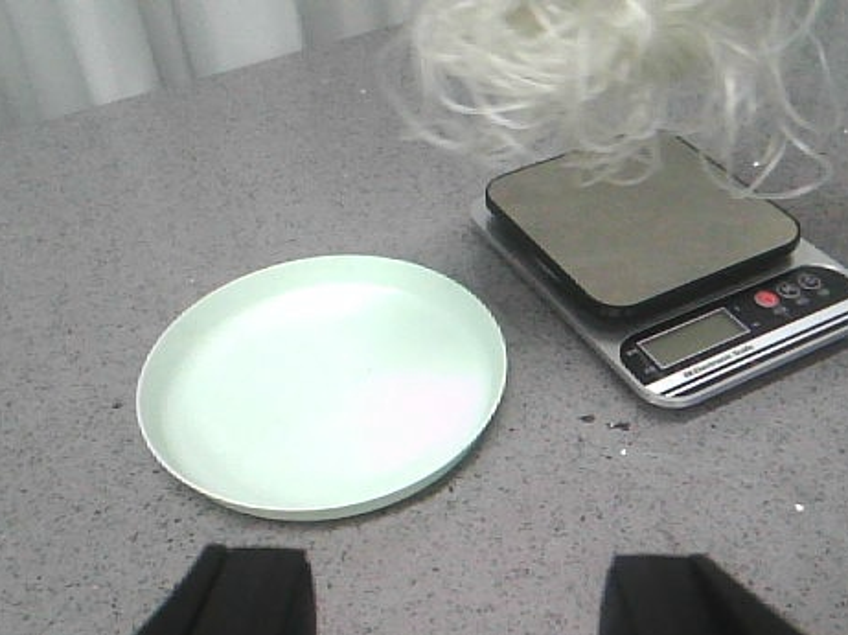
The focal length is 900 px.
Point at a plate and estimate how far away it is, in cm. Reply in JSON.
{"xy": [320, 387], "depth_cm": 46.0}
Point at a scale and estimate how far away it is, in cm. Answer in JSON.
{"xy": [688, 284], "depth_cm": 46.1}
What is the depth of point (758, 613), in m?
0.094
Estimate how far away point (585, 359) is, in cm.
47.3
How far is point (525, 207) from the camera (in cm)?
51.1
